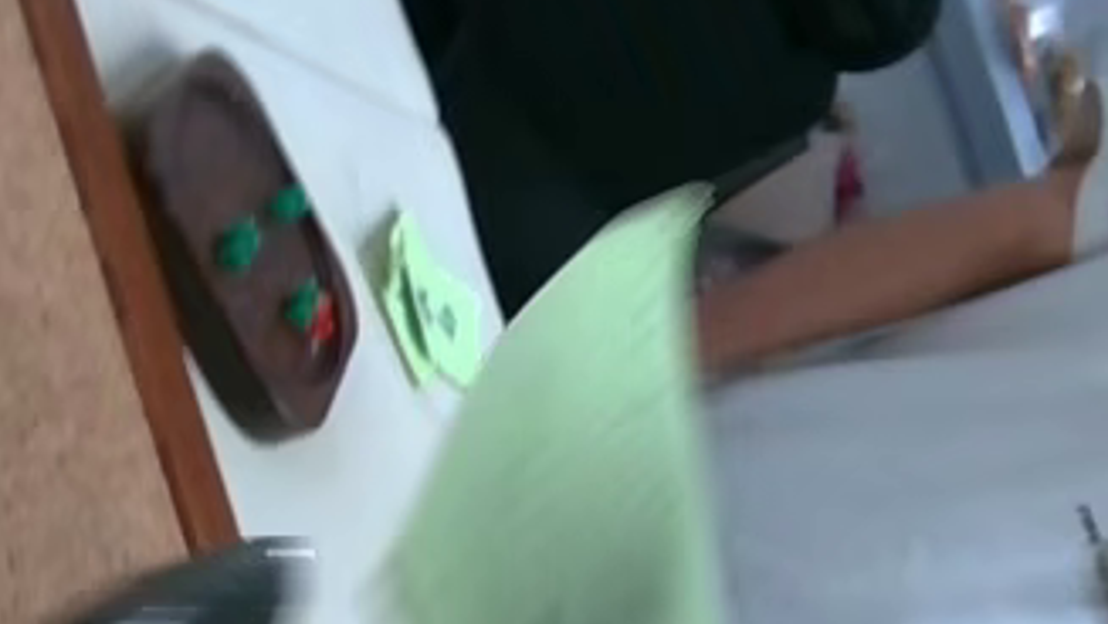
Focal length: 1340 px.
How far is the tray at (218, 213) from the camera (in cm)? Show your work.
Physical size ≈ 9.0 cm
Opposite edges: (155, 85), (323, 422)
Size in pixels = √((323 − 155)² + (422 − 85)²) = 377 px
Distance from the camera = focal length × physical size / size in pixels = 1340 × 9.0 / 377 = 32.0 cm
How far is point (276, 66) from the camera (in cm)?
42.9
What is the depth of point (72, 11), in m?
0.274
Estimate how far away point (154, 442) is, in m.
0.263
